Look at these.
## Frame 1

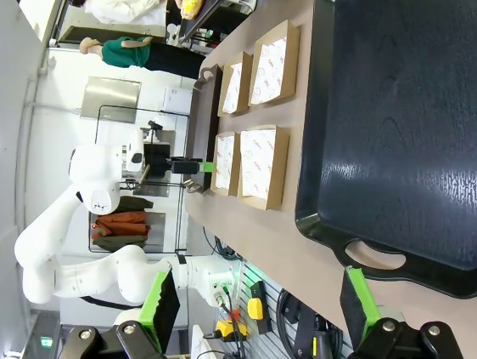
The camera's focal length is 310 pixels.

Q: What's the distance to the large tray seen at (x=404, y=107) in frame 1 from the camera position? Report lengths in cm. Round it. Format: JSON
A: {"answer_cm": 29}
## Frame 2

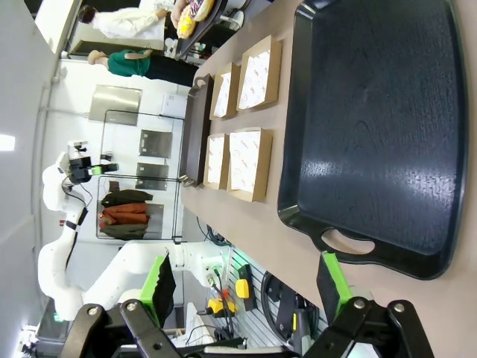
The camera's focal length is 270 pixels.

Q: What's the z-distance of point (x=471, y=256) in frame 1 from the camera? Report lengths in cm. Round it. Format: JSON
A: {"answer_cm": 21}
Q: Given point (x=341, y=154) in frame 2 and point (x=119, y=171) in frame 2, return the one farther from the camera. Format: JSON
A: {"answer": "point (x=119, y=171) in frame 2"}
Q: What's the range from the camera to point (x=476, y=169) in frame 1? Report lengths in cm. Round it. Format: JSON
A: {"answer_cm": 21}
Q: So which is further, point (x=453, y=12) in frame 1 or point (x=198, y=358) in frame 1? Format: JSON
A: {"answer": "point (x=198, y=358) in frame 1"}
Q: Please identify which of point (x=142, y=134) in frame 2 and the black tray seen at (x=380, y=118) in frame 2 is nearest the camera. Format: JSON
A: {"answer": "black tray seen at (x=380, y=118) in frame 2"}
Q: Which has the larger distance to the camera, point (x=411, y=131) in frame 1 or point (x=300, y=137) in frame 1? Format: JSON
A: {"answer": "point (x=300, y=137) in frame 1"}
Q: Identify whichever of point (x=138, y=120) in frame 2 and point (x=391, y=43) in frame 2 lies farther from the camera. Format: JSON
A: {"answer": "point (x=138, y=120) in frame 2"}
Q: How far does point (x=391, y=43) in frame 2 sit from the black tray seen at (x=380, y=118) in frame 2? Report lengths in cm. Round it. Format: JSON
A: {"answer_cm": 10}
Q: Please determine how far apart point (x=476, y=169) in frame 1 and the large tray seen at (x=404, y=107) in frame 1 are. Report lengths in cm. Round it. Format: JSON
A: {"answer_cm": 11}
